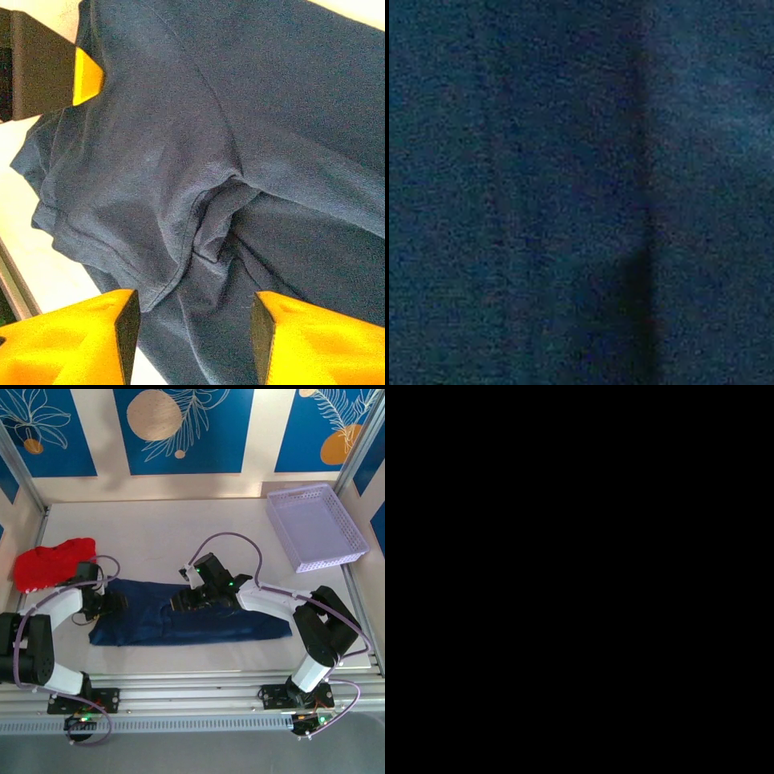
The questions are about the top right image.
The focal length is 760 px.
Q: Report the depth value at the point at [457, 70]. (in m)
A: About 0.079m.
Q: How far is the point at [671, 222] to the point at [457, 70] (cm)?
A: Roughly 2.7cm in a straight line.
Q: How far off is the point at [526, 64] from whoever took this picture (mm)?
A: The point at [526, 64] sits about 79mm away.
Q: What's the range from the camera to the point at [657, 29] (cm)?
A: Around 7.5cm.
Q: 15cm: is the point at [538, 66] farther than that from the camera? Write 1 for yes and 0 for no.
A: 0
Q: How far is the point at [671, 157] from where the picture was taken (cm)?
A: 7.7cm.
